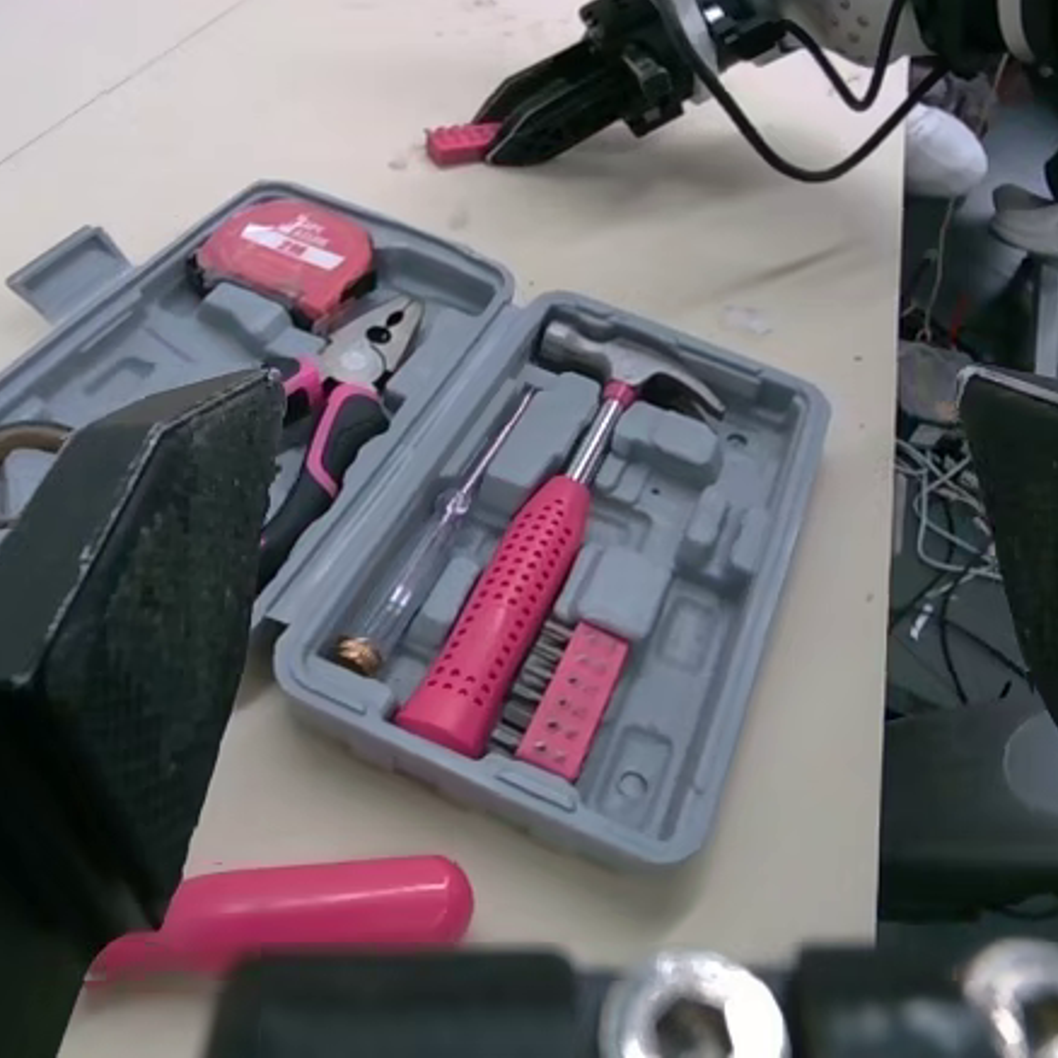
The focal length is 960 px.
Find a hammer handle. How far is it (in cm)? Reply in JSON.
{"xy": [455, 706], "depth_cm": 24.3}
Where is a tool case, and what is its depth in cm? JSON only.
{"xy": [679, 568], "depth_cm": 30.2}
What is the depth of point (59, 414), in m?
0.303
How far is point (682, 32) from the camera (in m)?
0.428
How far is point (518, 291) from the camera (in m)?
0.405
